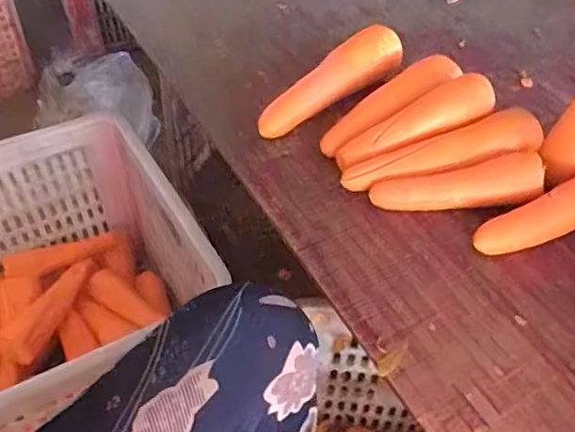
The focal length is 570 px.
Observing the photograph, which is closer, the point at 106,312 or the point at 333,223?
the point at 333,223

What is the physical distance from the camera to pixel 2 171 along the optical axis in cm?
73.2

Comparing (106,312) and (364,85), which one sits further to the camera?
(106,312)

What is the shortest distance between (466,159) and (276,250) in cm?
51.5

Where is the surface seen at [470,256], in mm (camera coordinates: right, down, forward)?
(170, 38, 530)

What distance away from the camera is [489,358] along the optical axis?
0.470 m

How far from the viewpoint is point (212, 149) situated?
1.018 m

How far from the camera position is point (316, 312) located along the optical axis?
584mm

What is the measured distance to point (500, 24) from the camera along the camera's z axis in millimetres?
862

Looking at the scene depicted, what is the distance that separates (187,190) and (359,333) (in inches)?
25.83

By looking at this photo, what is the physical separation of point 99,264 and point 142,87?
42.8cm

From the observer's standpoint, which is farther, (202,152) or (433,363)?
(202,152)

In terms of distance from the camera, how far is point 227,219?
3.491ft

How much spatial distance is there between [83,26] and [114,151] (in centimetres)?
65.7

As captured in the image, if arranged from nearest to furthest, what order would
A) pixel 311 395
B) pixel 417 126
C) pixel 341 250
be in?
pixel 311 395, pixel 341 250, pixel 417 126

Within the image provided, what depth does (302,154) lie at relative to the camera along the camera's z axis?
61.5cm

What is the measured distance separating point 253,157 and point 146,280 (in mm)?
345

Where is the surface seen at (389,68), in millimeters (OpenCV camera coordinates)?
(123, -179, 684)

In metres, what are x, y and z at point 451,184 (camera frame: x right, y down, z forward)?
(0.162, -0.032, 0.562)

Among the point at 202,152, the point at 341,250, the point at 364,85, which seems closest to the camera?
the point at 341,250

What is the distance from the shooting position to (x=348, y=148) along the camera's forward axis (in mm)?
589

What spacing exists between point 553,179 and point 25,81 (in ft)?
3.582

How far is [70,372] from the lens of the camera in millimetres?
528
